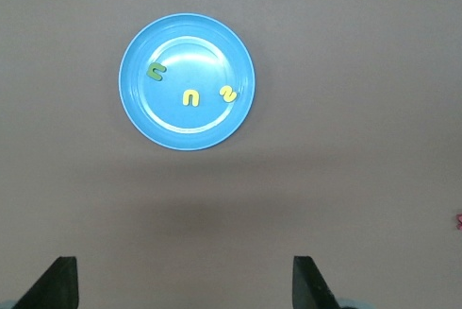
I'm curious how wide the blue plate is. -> 20.1 cm
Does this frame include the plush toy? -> nope
